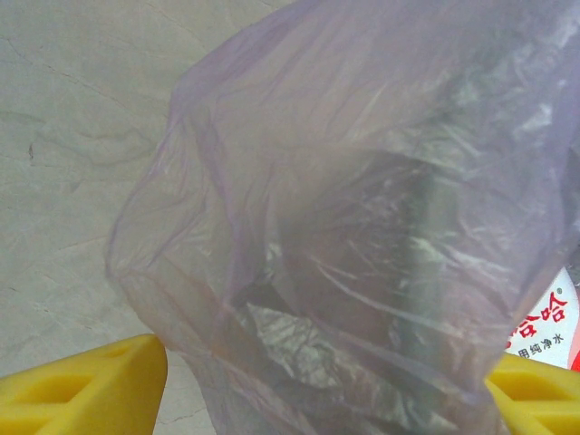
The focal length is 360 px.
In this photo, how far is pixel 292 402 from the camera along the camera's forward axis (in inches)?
1.95

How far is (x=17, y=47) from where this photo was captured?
0.984 feet

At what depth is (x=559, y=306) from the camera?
128 mm

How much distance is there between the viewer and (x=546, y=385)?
6.6 cm

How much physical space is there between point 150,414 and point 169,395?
229 mm

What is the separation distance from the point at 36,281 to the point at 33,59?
190 millimetres

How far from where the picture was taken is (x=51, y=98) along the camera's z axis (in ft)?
0.990

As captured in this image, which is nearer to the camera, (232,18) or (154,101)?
(154,101)

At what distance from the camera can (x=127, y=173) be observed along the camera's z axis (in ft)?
1.025

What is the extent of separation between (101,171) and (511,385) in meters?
0.319

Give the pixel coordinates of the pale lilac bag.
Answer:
[362,226]

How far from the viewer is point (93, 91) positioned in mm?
317

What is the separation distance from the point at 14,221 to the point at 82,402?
0.906 feet

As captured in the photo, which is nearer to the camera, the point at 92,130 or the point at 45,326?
the point at 45,326

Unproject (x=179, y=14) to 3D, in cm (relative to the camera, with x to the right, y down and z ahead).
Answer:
(-10.9, -21.4, 36.8)

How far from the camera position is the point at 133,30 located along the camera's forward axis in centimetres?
34.4

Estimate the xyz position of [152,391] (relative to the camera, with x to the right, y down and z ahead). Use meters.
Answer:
(-0.032, 0.042, 0.085)

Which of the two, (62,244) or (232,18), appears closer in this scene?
(62,244)
